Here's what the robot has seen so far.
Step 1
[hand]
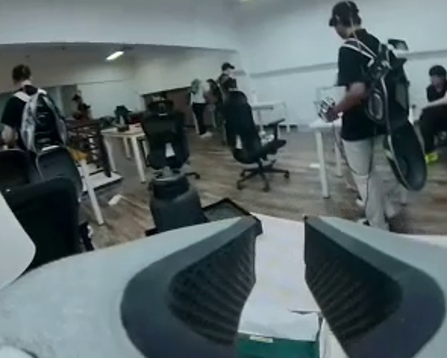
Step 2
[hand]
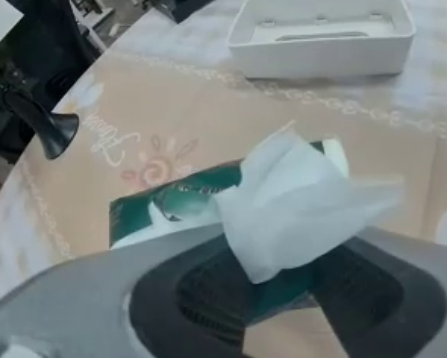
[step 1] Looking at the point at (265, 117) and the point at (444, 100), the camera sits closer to the point at (444, 100).
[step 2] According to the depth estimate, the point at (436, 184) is 15 cm from the camera.
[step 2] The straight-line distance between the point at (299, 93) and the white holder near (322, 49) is 6 cm.
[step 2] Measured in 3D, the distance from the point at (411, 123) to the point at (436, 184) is 7 cm.
